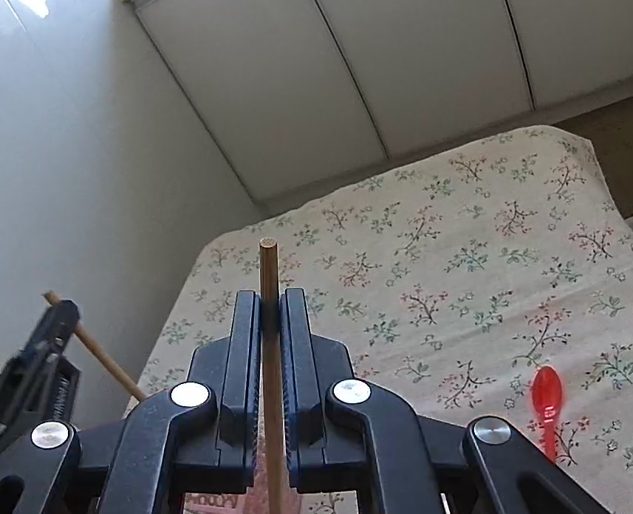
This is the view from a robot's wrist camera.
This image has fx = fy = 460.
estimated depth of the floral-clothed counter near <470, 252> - 51.1cm
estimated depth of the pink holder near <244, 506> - 29.4cm
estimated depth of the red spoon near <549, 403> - 34.0cm
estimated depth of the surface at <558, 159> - 53.1cm
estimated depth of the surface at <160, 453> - 6.6cm
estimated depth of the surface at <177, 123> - 101.5cm
